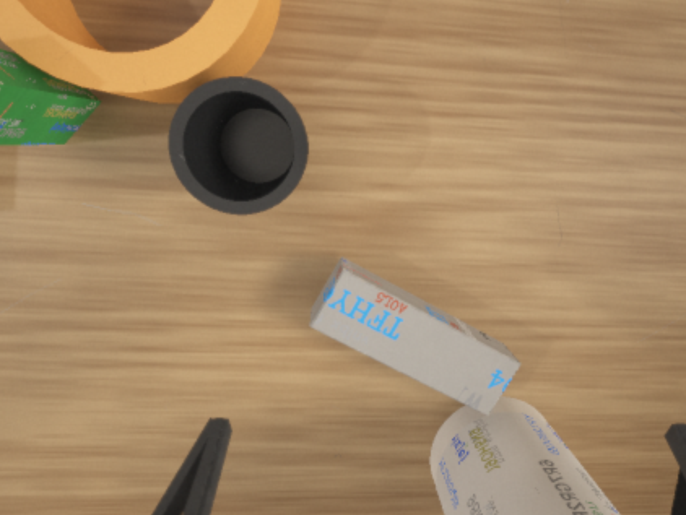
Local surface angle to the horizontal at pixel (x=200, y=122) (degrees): 87 degrees
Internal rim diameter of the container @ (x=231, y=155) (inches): 1.5 inches
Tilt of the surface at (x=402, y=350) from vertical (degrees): 90 degrees
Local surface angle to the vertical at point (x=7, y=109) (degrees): 0 degrees
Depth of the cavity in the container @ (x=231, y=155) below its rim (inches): 1.8 inches
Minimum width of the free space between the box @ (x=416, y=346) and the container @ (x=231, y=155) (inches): 1.6 inches
